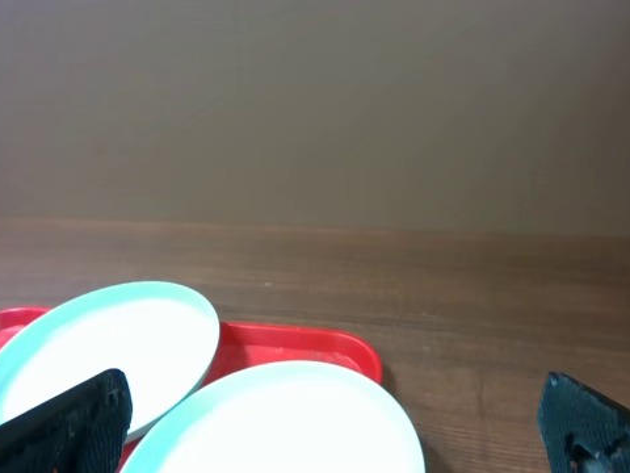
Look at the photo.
Q1. If the goal is to get the white plate at pixel (138, 327) nearer the photo's vertical midline, should I tap its right or left side?
A1. Left.

Q2. Which side of the white plate at pixel (138, 327) would you tap to send it toward the middle of the picture, left or right?
A2. Left.

